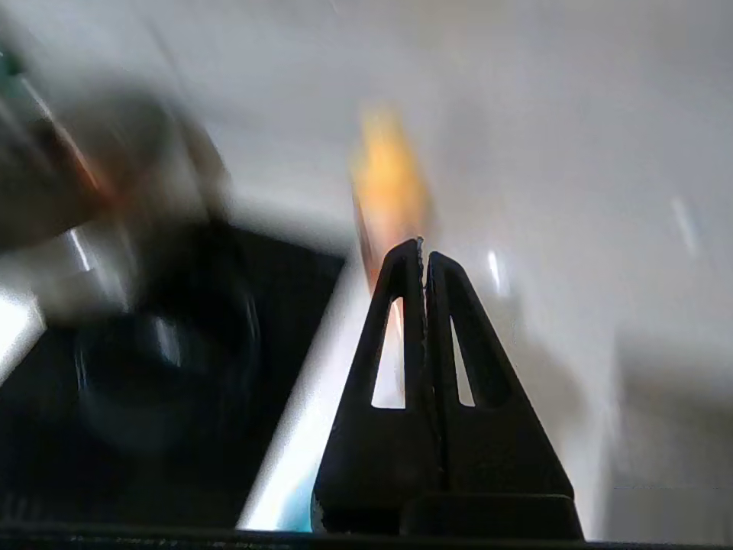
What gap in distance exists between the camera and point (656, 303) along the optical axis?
500mm

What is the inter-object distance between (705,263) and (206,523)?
0.54 metres

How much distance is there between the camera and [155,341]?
50.6cm

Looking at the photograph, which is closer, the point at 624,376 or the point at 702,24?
the point at 702,24

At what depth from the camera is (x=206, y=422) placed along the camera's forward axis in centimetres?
45.8

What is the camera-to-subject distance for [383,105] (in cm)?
48.7

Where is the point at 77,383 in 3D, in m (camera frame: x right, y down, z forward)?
(-0.284, 0.106, 0.488)

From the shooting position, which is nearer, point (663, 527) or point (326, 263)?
point (663, 527)

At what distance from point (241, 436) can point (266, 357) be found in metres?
0.08

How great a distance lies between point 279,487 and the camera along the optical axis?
42.2 centimetres

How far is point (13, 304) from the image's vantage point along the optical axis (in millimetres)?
542

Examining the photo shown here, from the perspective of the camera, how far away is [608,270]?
0.52 m

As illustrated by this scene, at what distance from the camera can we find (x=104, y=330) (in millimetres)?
516

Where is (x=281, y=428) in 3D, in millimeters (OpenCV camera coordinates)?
(-77, 139, 449)

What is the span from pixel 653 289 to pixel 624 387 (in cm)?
11.8

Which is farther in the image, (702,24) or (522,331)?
(522,331)

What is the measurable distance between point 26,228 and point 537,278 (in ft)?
1.71

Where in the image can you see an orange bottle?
[388, 184]

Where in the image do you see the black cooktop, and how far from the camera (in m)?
(109, 367), 0.493 m
